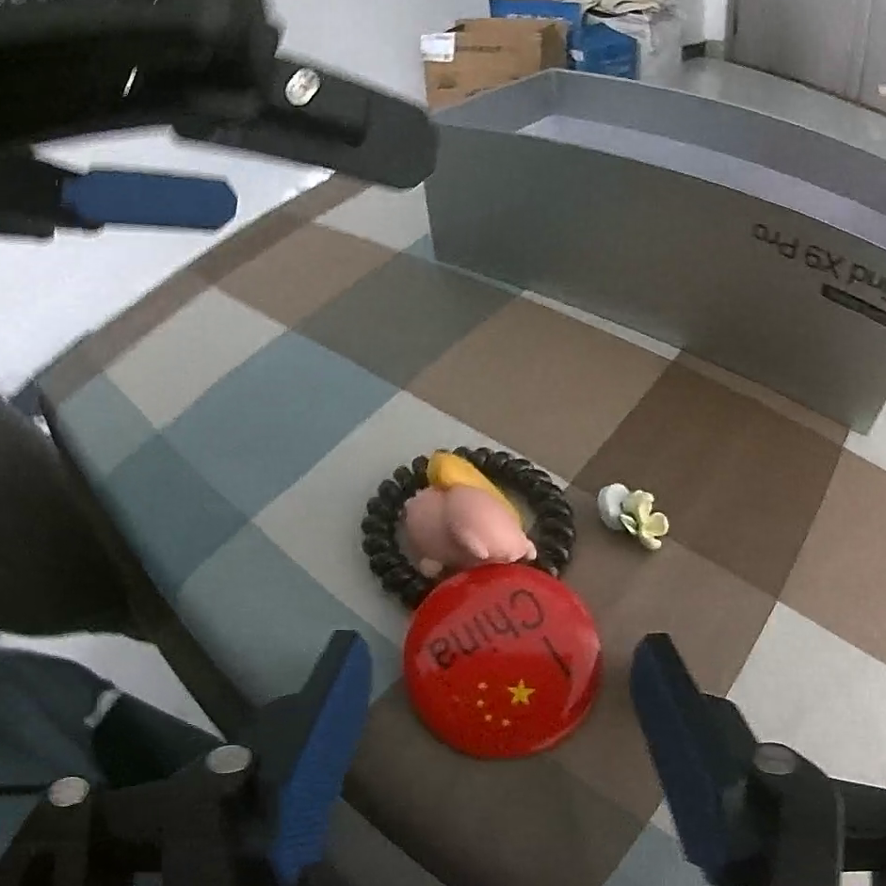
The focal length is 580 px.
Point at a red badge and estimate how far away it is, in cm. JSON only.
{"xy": [501, 648], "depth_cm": 11.9}
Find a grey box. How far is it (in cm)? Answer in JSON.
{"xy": [736, 236], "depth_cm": 14.4}
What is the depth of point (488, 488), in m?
0.134
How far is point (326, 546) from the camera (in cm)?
14.8
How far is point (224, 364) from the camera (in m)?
0.196
